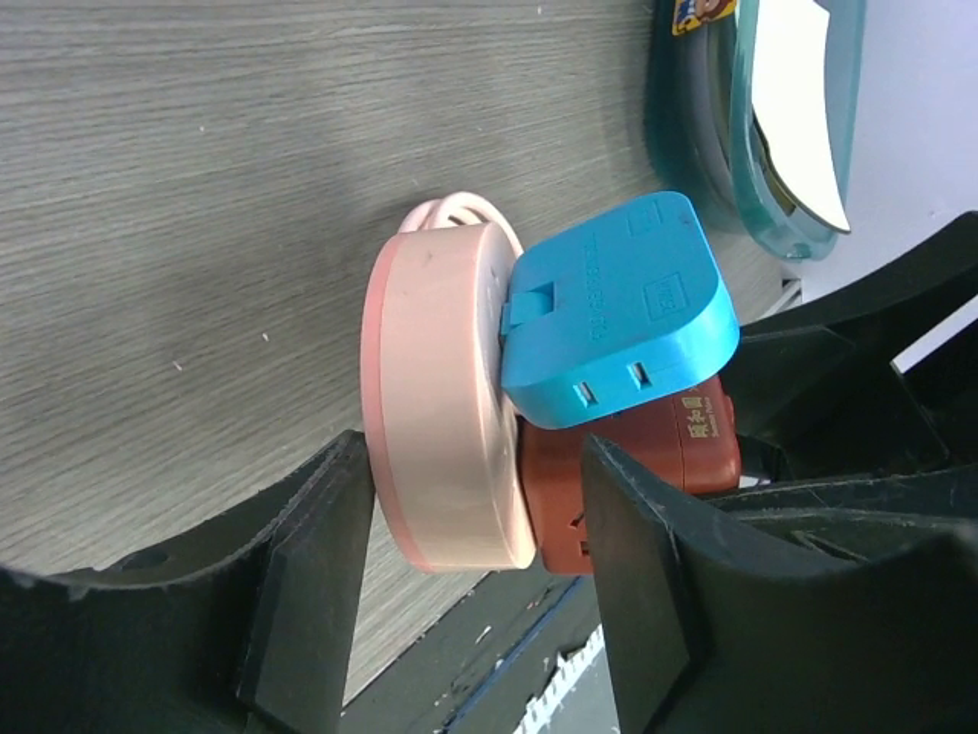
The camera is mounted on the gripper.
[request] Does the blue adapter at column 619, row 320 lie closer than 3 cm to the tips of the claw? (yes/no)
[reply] No.
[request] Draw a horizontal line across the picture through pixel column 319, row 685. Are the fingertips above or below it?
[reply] Above.
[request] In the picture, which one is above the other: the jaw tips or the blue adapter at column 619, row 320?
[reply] The blue adapter at column 619, row 320.
